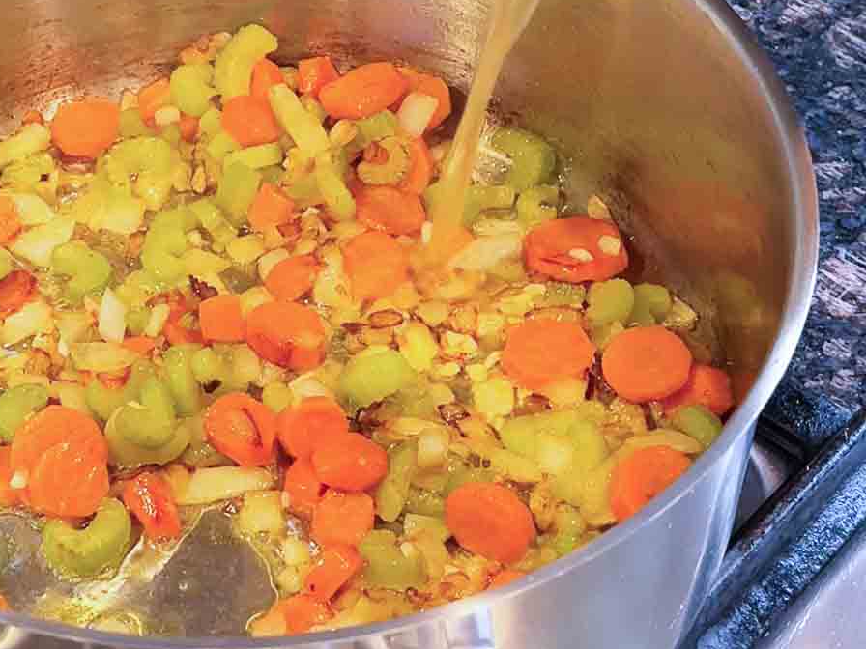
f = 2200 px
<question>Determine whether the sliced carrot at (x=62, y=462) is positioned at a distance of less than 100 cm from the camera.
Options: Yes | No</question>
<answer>Yes</answer>
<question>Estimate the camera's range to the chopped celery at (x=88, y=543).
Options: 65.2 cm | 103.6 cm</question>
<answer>65.2 cm</answer>
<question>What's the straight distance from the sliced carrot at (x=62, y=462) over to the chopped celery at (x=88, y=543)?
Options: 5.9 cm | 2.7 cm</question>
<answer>2.7 cm</answer>
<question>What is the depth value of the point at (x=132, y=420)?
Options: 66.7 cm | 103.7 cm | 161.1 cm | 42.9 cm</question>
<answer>66.7 cm</answer>
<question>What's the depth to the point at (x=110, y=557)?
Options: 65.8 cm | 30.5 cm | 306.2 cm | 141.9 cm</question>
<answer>65.8 cm</answer>
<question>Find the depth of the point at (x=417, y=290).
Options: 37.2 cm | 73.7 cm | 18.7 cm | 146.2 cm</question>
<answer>73.7 cm</answer>
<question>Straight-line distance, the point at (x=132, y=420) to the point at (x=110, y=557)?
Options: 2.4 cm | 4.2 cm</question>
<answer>4.2 cm</answer>
